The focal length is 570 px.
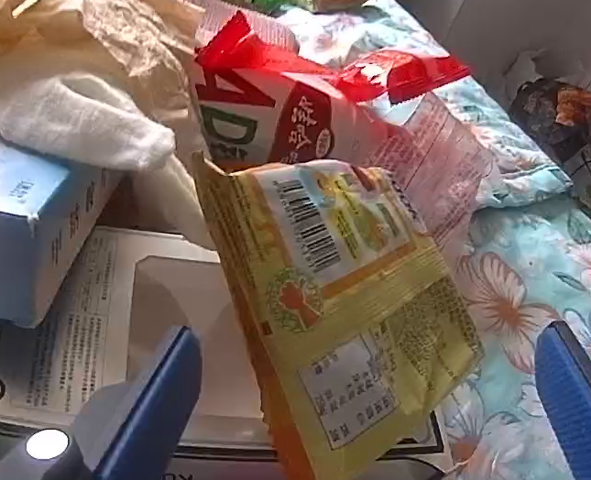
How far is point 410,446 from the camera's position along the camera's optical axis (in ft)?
0.529

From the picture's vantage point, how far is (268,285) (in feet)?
0.461

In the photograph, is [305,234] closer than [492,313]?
Yes

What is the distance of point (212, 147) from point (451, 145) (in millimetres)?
123

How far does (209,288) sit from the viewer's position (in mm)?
183

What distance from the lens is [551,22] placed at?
5.183ft

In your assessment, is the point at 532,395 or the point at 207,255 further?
the point at 532,395

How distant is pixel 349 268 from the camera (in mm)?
157

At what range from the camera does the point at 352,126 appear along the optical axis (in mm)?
280

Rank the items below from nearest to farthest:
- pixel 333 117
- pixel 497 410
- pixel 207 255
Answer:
pixel 207 255, pixel 497 410, pixel 333 117

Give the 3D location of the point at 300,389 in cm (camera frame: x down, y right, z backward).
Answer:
(3.8, 0.1, -14.1)

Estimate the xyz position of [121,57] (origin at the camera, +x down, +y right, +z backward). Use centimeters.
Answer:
(-6.0, -6.0, -17.8)

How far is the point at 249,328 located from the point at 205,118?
13.9 centimetres

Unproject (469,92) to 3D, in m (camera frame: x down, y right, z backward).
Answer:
(-0.125, 0.146, -0.448)

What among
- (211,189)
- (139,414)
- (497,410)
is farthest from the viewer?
(497,410)

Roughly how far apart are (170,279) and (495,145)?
0.976ft

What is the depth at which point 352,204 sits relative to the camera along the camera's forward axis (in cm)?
17.0

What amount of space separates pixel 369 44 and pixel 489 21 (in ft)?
3.949

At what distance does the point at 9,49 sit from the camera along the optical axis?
16.1 cm

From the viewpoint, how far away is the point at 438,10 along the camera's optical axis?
1.385m

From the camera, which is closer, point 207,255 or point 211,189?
point 211,189

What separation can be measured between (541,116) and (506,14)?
353 millimetres

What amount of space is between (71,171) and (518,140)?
0.368m
